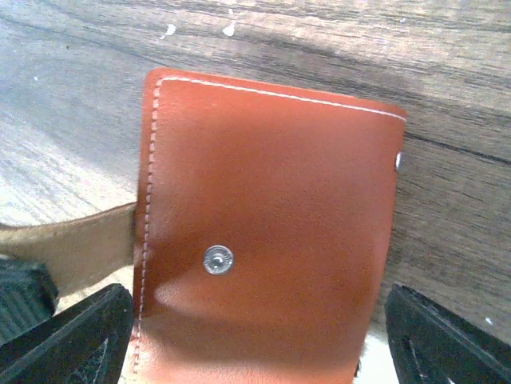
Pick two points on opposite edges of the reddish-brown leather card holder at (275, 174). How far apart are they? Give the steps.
Physical size ≈ 7.7 cm
Edges: (136, 224), (388, 241)
Size in pixels = √((388 - 136)² + (241 - 224)²) = 253 px
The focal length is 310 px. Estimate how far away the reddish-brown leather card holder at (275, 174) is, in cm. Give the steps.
Depth = focal length × physical size / size in pixels = 310 × 7.7 / 253 = 9.4 cm
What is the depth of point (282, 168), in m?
0.088
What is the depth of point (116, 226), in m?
0.088
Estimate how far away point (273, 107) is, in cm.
8.5
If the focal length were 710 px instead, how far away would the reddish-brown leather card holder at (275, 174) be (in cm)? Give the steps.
Depth = focal length × physical size / size in pixels = 710 × 7.7 / 253 = 21.6 cm
